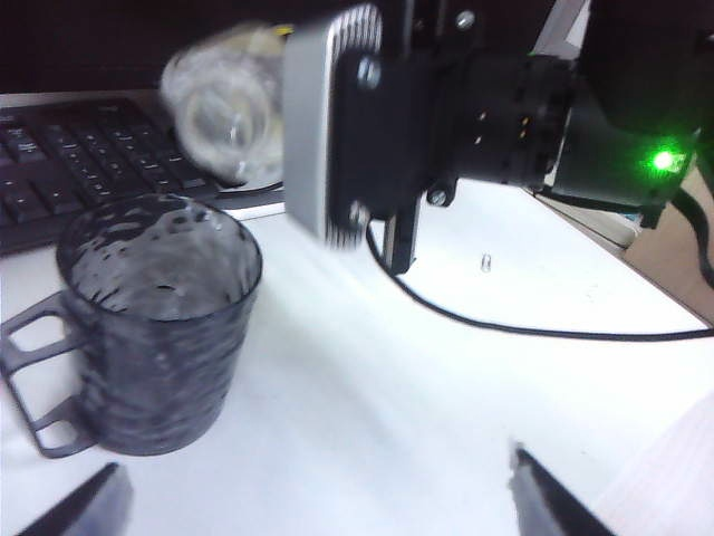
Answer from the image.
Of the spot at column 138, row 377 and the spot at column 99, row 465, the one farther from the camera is the spot at column 99, row 465.
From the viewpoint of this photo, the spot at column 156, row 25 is 0.304 m away.
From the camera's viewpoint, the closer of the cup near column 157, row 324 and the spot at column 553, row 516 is the spot at column 553, row 516.
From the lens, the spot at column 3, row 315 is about 0.266 m away.
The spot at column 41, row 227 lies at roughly 0.292 m from the camera.
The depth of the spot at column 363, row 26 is 0.151 m.
